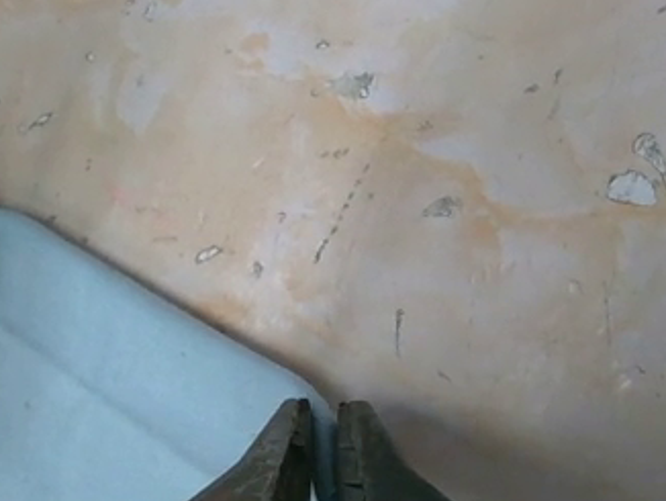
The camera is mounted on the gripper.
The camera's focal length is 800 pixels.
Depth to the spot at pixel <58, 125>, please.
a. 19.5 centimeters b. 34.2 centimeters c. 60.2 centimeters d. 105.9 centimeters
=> a
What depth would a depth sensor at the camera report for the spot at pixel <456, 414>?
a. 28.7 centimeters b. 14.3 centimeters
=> b
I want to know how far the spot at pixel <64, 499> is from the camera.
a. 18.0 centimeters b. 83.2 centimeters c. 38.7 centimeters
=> a
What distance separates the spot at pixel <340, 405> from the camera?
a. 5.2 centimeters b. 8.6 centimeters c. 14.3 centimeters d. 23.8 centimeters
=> c
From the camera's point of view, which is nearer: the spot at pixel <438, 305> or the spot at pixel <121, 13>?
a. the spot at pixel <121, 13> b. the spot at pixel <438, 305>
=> b
